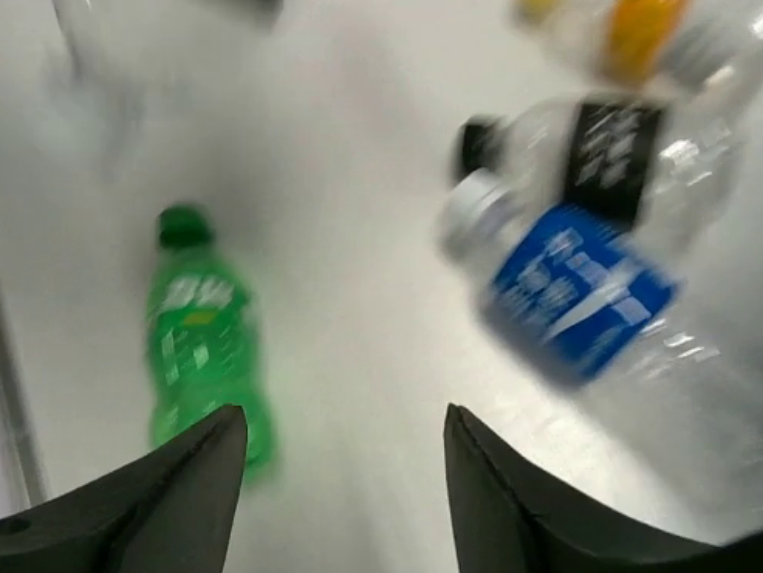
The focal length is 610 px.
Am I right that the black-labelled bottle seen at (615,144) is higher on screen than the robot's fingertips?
yes
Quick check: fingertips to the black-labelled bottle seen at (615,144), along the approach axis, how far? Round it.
approximately 18 centimetres
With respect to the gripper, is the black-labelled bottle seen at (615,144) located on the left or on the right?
right
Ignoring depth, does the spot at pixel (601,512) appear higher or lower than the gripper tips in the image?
lower
